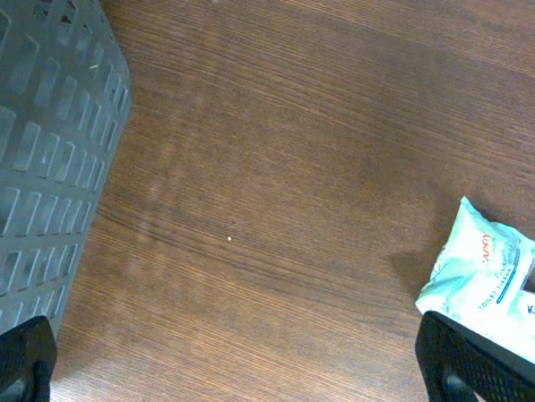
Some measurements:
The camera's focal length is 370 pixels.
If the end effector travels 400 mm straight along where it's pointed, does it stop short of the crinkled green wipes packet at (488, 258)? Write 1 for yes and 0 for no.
0
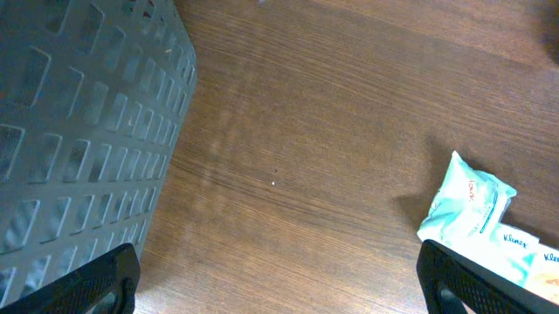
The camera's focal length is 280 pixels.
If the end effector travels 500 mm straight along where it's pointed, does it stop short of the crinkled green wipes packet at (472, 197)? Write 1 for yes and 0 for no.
0
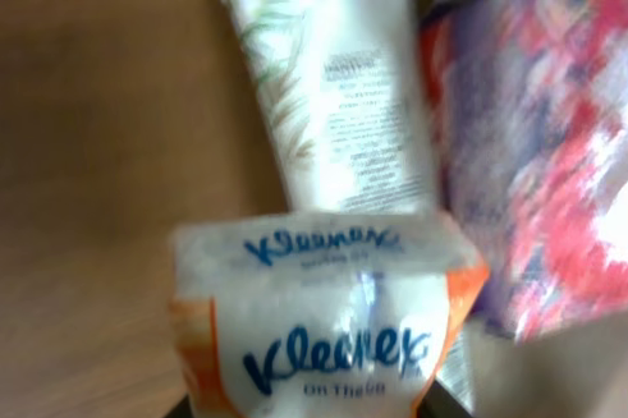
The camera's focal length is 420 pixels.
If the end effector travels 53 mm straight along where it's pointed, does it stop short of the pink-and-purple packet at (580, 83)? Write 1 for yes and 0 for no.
1
